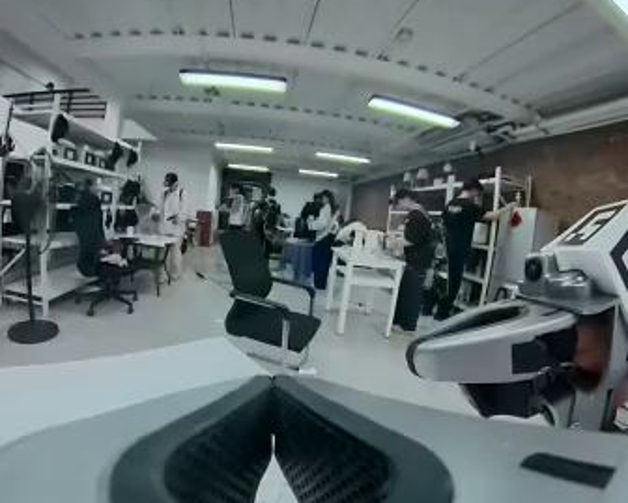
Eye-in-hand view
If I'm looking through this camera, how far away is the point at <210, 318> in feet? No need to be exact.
Around 9 feet.
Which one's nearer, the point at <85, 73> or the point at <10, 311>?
That's the point at <10, 311>.
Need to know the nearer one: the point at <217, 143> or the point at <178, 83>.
Should be the point at <178, 83>.
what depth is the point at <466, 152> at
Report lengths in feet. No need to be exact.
It's 16 feet away.
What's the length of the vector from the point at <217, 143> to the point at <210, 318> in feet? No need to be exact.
approx 12 feet
